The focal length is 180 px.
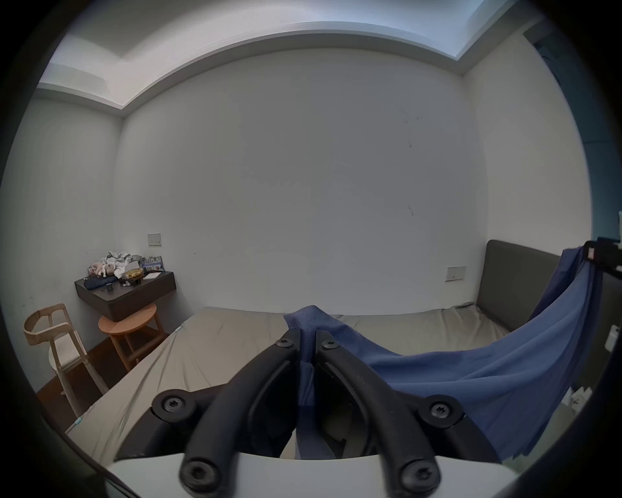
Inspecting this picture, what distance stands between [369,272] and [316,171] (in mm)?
644

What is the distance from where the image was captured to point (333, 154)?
927 mm

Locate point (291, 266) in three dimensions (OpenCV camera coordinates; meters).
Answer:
(-0.115, 0.097, 1.055)

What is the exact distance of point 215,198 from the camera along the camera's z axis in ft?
3.33

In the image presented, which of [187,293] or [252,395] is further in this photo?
[187,293]

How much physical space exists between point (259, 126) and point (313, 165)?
42.5cm

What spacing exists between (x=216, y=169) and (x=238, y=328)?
963 millimetres

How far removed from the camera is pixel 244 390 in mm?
50

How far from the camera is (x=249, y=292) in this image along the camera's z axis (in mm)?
1106

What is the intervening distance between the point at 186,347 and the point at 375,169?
138.1 cm

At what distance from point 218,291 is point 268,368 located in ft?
4.07

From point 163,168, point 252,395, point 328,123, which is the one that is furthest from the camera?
point 163,168

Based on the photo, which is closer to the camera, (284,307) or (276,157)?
(276,157)

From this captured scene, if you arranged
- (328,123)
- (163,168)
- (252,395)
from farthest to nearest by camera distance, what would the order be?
(163,168), (328,123), (252,395)

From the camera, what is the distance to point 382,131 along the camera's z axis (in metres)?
0.88

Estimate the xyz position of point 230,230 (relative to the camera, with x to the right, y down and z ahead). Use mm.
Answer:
(-488, -117, 1043)

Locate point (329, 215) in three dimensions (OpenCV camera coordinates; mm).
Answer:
(100, -189, 990)

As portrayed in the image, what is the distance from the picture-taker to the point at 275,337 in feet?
2.88

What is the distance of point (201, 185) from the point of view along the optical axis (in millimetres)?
1004

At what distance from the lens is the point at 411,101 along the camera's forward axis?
2.680 ft

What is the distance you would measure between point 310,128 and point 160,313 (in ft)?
6.16

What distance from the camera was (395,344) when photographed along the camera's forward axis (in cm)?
77.9

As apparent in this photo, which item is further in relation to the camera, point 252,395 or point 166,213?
point 166,213
